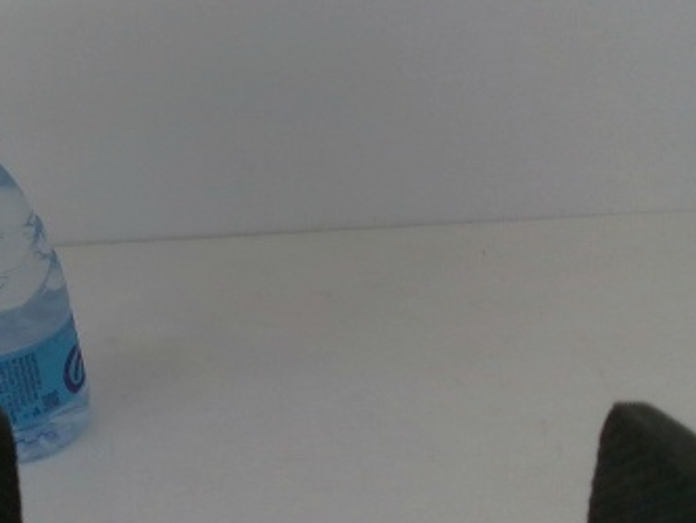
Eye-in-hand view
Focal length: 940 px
deeper of the point at 408,116 and the point at 410,383: The point at 408,116.
3D distance between the point at 655,270 and the point at 674,337: 73mm.
depth of the point at 586,373: 482mm.
the point at 621,302 z distance from camera: 542mm.
farther item, the point at 655,270 vs the point at 623,354: The point at 655,270.
true distance the point at 586,373 to the point at 408,116: 214mm.
measured depth of the point at 674,337: 508mm.
